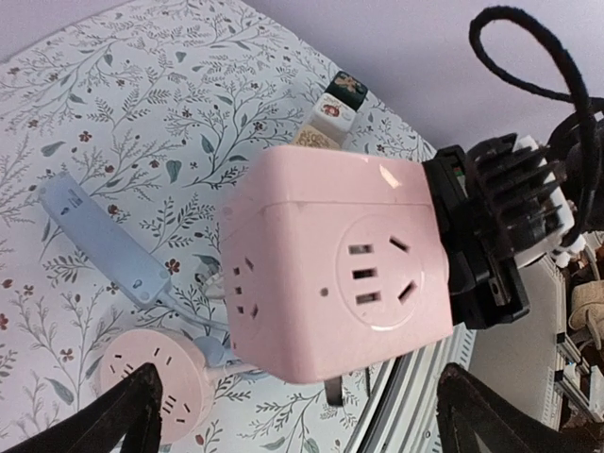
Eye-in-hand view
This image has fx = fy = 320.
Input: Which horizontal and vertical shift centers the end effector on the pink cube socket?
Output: right by 1.0 cm and up by 3.7 cm
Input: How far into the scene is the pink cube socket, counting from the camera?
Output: 9.1 cm
